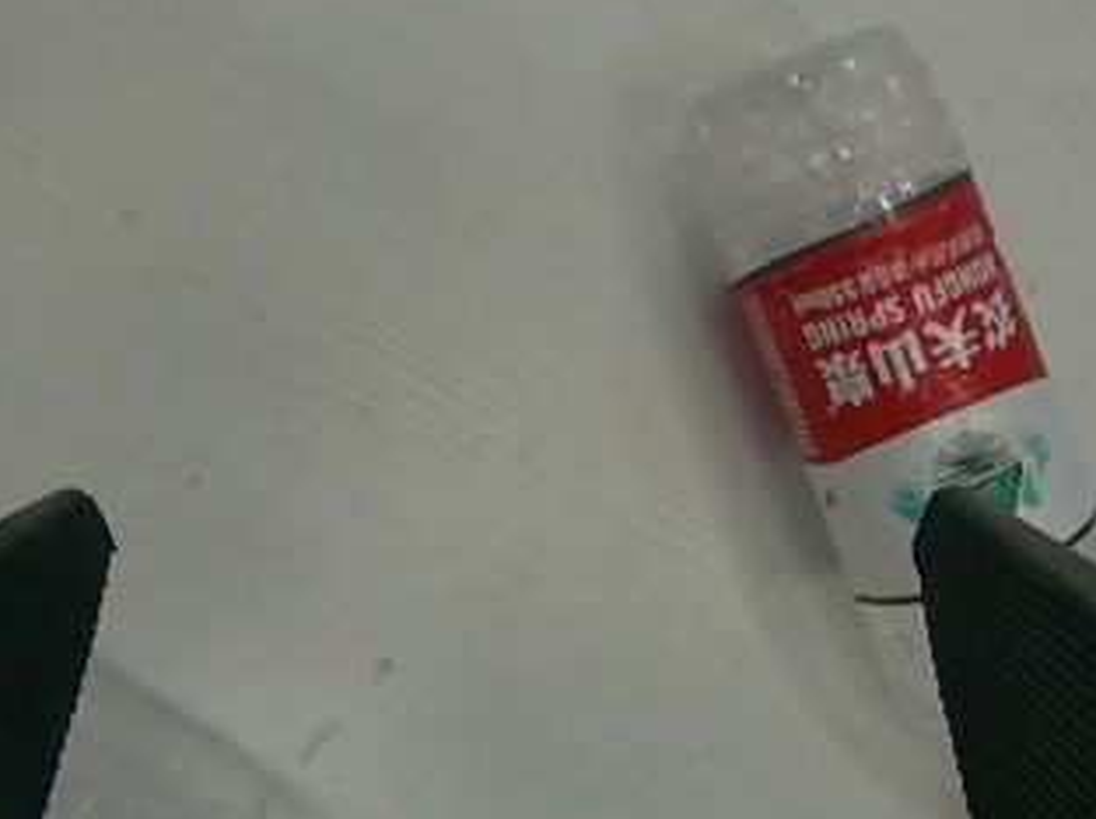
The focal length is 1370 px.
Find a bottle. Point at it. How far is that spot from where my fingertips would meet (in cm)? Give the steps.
Where the fingertips would meet: pixel (493, 586), depth: about 14.8 cm
Bottle: pixel (831, 173), depth: about 30.4 cm
Ahead = object depth - fingertip depth = 30.4 - 14.8 = 15.6 cm
Right of the fingertips: about 6.7 cm
Down from the fingertips: about -6.6 cm
Total distance = sqrt(ahead^2 + right^2 + down^2) = sqrt(15.6^2 + 6.7^2 + (-6.6)^2) = 18.2 cm
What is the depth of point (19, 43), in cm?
29.9
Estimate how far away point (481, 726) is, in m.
0.33
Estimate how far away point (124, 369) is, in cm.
30.3
